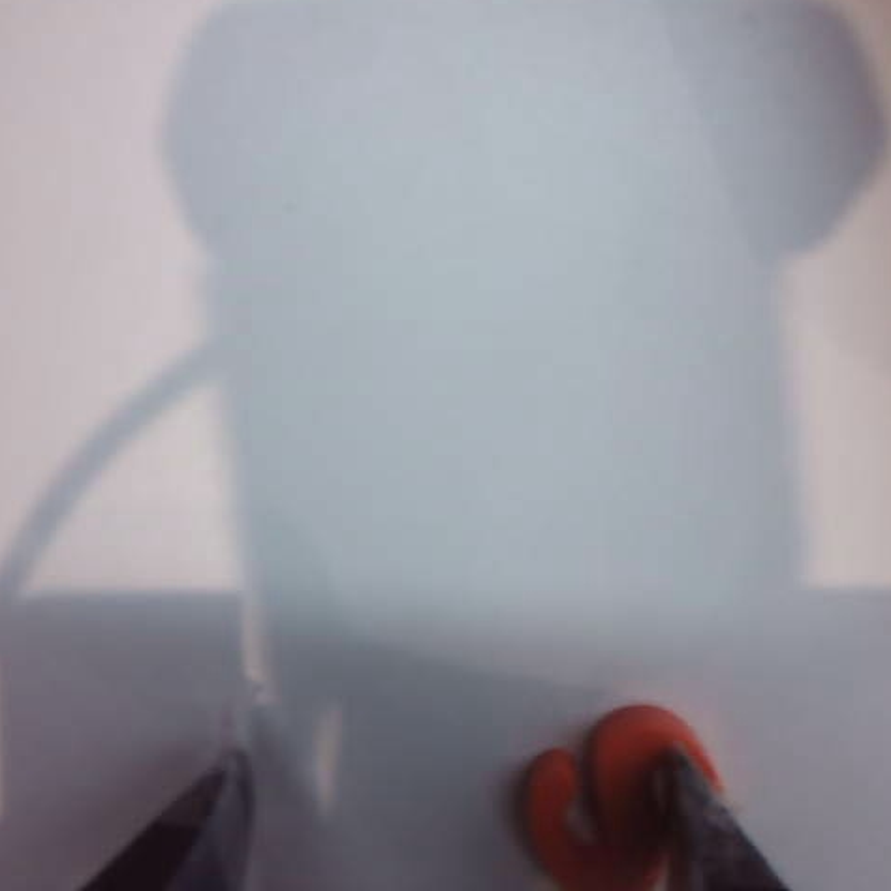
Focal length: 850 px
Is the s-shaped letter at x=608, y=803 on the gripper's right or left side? Right.
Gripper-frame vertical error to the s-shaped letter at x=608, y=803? Down 11 mm.
